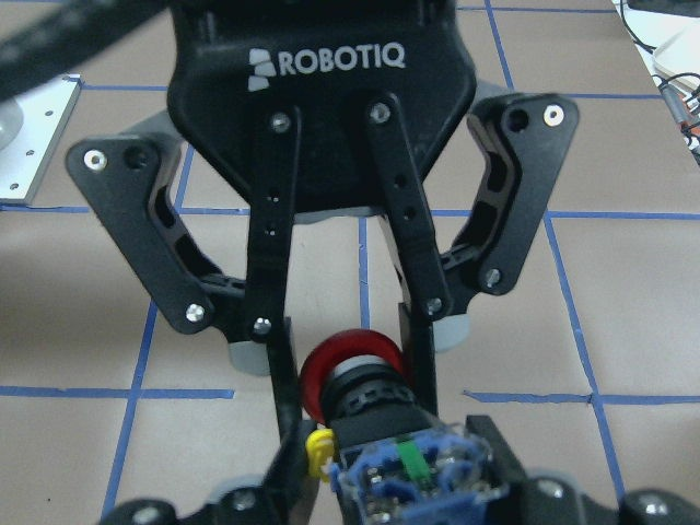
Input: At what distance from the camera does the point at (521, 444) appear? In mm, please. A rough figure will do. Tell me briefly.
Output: I'd say 496 mm.
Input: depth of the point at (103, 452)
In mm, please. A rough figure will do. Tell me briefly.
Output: 486 mm.
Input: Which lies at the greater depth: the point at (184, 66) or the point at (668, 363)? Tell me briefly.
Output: The point at (668, 363) lies farther out.
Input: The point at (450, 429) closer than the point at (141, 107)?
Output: yep
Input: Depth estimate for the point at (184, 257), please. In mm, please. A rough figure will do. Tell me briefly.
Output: Close to 156 mm.
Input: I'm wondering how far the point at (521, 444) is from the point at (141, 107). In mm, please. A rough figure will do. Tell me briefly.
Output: Just about 678 mm.
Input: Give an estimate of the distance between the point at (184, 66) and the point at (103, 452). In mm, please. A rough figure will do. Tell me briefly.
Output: roughly 469 mm
